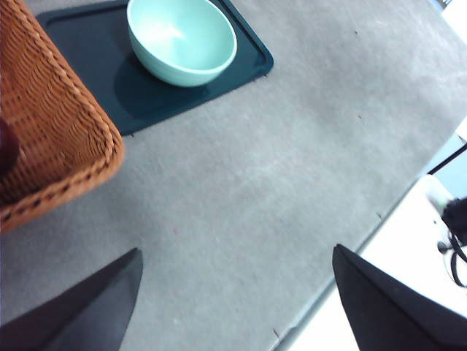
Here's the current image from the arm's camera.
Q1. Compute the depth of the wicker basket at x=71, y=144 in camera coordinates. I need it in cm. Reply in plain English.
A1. Maybe 29.3 centimeters.

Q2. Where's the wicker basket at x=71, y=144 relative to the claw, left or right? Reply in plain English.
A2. Left, I think.

